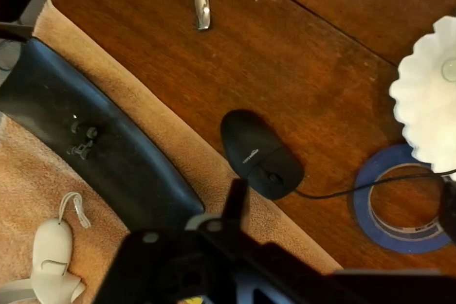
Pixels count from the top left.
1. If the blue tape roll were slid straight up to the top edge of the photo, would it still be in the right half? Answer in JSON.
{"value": "yes"}
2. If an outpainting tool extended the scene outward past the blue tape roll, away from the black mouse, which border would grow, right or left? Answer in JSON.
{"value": "right"}
